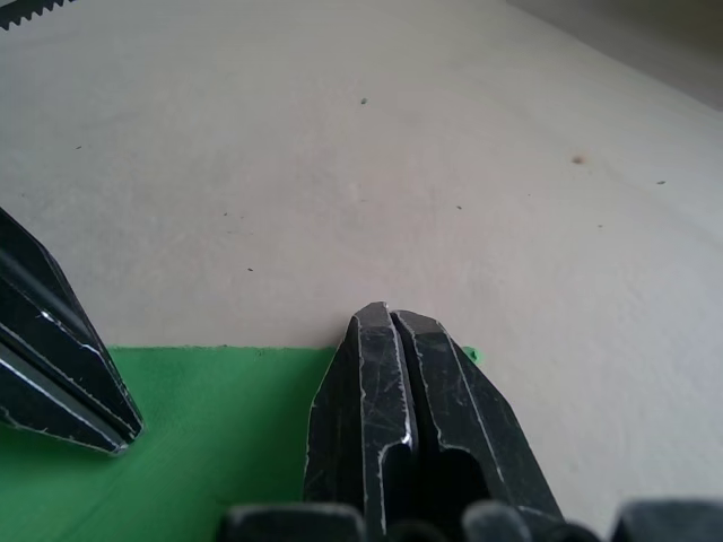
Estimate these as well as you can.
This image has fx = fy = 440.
Does the spot at [35, 343] fall at a range of less than 0.062 m from the camera?
Answer: No
Distance from the spot at [604, 164] to the spot at [113, 207] (meters)?
Answer: 0.153
Depth of the spot at [604, 164] from the viewer (meters)?
Answer: 0.140
ok so the spot at [107, 434] and the spot at [93, 143], which one is further away from the camera in this shot
Answer: spot at [93, 143]
The spot at [113, 207] is less than 0.06 m from camera, true?
Answer: No
I need the actual distance from the spot at [107, 434] to the spot at [35, 343], not the on-screen one. Report lengths in meters.
Answer: 0.023
Need depth of the spot at [314, 181] from the camera. Report lengths in meters.
Answer: 0.142
If you stretched a string from the spot at [314, 181] straight to the spot at [93, 143], how long would it be (meters)?
Answer: 0.078
